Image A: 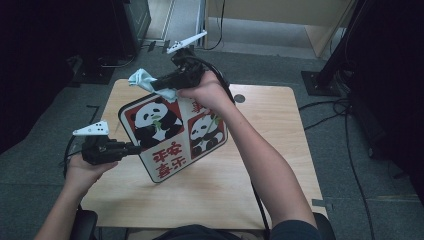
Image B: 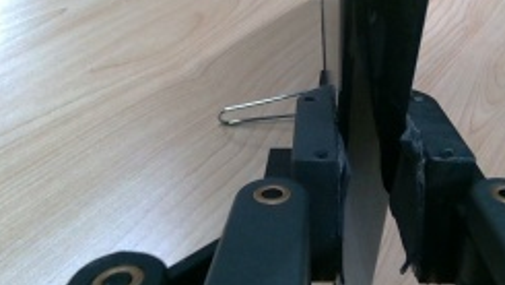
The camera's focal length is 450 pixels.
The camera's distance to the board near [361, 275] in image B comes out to 15.3 cm.
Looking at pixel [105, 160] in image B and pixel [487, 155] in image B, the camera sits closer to pixel [105, 160] in image B.
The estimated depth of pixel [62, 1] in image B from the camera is 33.9 cm.
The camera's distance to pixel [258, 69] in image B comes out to 33.4 cm.
